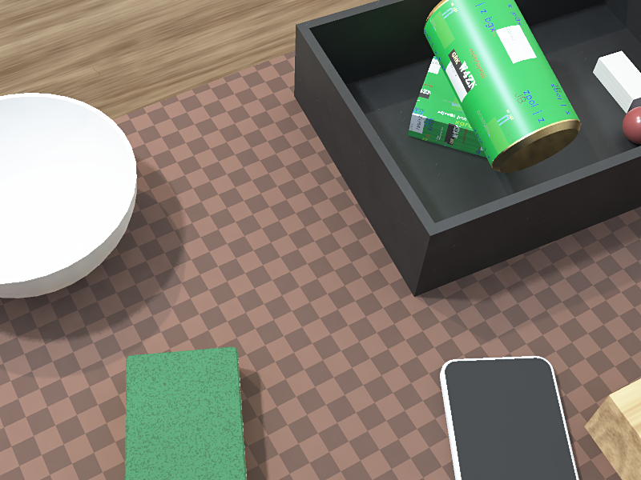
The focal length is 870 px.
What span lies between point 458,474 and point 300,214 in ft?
0.704

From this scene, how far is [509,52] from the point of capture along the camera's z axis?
1.911 ft

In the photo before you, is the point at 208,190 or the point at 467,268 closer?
the point at 467,268

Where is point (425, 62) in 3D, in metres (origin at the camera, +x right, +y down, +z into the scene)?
(0.086, -0.145, 0.712)

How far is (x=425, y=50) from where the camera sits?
70.5 cm

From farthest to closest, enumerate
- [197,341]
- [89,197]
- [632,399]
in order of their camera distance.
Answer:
[89,197], [197,341], [632,399]

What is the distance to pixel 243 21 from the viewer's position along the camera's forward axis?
1183 millimetres

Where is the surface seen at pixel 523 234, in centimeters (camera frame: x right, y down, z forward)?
(13.8, -0.4, 59.0)

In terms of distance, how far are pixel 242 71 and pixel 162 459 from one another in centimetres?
33.5

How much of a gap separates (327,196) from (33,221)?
20.9 centimetres

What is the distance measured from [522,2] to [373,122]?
16.5 centimetres

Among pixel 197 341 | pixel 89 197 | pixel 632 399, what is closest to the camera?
pixel 632 399

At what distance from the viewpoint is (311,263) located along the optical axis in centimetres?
60.4

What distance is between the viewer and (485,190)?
0.642m

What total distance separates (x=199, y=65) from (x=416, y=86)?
57.4cm

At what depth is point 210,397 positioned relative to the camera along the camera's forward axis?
20.28 inches

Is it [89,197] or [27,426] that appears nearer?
[27,426]

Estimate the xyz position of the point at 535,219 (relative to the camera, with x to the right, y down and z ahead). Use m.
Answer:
(0.143, -0.014, 0.579)

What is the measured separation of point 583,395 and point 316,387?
171mm

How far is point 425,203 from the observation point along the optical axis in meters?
0.633

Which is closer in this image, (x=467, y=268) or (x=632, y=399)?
(x=632, y=399)

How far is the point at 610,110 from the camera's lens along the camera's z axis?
691mm

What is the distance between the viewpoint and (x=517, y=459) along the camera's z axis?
20.63 inches
